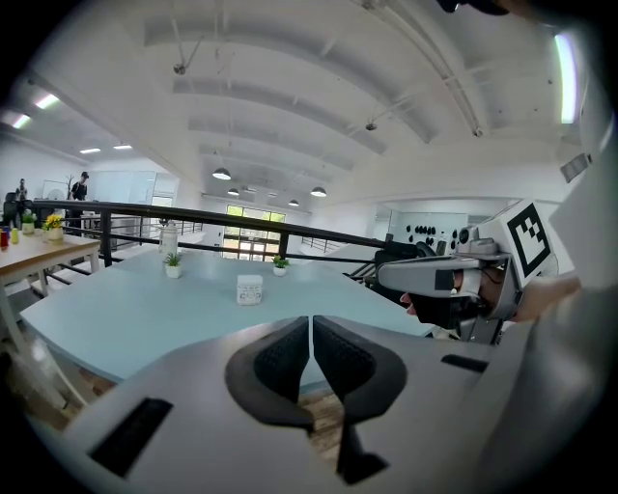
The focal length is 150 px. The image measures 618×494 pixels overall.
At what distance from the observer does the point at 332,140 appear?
3632 millimetres

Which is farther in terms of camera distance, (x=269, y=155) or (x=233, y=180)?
(x=233, y=180)

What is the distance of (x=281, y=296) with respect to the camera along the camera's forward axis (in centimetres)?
50.1

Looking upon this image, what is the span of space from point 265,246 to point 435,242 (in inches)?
255.93

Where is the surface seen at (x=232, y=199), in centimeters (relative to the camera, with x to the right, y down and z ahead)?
(-359.2, -221.7, 607.9)

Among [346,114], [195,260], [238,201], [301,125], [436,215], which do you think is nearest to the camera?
[195,260]

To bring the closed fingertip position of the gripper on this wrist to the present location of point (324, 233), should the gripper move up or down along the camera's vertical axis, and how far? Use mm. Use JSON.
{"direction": "up", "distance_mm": 170}

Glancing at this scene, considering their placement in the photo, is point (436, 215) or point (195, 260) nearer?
point (195, 260)

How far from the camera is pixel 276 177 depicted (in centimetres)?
563.3

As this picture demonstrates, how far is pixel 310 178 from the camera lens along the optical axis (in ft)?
18.52

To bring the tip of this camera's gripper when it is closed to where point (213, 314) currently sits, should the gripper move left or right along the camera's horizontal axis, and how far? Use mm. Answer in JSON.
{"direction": "left", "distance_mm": 255}

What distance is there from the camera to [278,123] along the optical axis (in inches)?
121.15

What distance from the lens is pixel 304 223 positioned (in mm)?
7061

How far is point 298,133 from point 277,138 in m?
0.67

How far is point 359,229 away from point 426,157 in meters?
3.04

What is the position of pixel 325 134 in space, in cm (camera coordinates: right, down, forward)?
(42.6, -311.5, 343.3)

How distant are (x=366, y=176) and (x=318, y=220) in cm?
295.3

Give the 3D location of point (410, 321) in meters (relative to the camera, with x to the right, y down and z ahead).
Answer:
(0.358, 0.267, 0.429)

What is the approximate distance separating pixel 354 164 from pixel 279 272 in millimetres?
5257

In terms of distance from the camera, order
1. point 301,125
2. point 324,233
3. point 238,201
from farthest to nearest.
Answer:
point 238,201, point 301,125, point 324,233

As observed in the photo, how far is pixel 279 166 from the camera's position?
489.1 centimetres

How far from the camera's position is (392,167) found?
12.134 feet

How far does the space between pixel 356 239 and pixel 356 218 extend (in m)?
4.15

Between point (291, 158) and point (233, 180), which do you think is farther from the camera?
point (233, 180)

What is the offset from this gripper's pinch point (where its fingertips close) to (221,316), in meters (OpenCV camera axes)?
(-0.231, 0.122, 0.204)

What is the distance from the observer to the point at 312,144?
3.85m

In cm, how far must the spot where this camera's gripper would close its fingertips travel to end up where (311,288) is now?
53.0
